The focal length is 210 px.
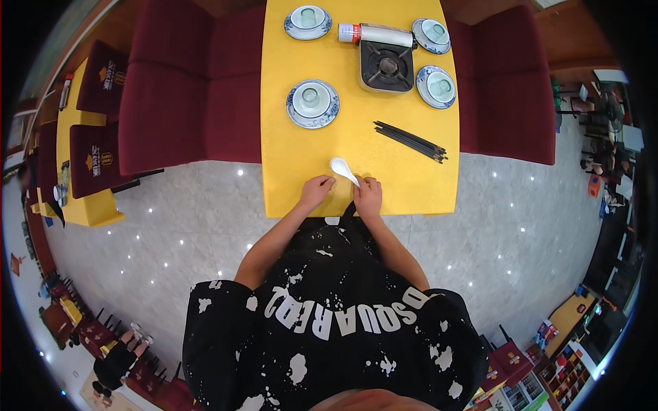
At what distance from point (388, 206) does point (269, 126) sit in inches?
18.73

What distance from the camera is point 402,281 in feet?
1.120

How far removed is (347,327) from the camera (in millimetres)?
226

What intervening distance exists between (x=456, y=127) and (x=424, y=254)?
125.8 centimetres

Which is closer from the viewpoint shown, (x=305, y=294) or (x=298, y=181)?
(x=305, y=294)

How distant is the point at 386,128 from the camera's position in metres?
0.629

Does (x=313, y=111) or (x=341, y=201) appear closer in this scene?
(x=313, y=111)

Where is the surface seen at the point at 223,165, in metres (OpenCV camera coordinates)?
(-0.760, -0.278, 1.403)

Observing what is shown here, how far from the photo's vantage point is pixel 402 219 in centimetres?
150.2

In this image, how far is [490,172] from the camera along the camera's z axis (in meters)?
1.395

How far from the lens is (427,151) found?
0.641 metres

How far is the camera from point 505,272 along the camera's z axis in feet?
5.759

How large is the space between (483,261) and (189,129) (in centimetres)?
256.1

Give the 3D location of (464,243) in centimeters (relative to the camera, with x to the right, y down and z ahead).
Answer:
(120.3, 35.2, 154.7)

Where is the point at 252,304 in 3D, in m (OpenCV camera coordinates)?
(-0.100, 0.135, 0.245)

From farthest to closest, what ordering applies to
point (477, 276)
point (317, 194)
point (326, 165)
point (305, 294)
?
1. point (477, 276)
2. point (326, 165)
3. point (317, 194)
4. point (305, 294)

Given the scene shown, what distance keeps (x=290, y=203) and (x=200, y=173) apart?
1.139m

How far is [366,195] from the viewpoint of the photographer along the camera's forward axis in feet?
1.968

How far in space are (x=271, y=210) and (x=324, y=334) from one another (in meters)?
0.513

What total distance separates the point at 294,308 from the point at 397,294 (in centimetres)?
16.4

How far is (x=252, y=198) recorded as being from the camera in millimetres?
1480

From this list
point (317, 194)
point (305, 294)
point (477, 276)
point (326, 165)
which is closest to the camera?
point (305, 294)

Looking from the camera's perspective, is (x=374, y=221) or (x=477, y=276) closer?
(x=374, y=221)
